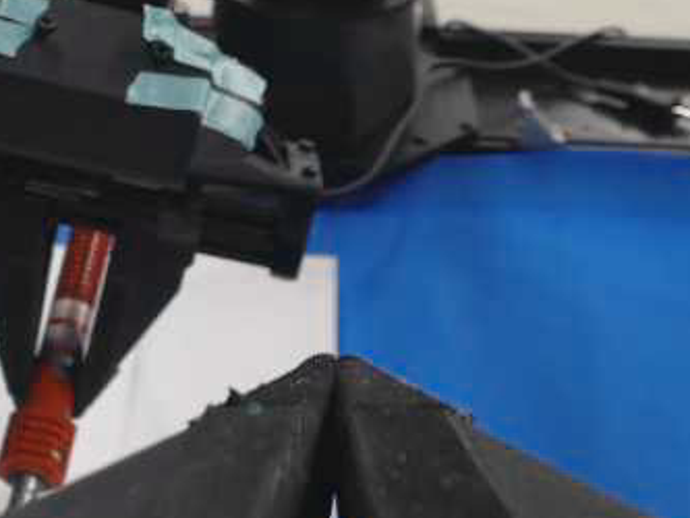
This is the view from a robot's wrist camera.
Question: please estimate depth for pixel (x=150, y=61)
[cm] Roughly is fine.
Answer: 37cm

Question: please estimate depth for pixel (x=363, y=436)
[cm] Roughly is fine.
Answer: 8cm

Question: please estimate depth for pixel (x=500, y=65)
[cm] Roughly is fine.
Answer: 87cm

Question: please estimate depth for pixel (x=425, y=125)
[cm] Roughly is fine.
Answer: 78cm

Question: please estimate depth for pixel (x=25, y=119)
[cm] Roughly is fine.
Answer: 37cm

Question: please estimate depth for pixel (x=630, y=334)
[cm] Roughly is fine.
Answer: 63cm

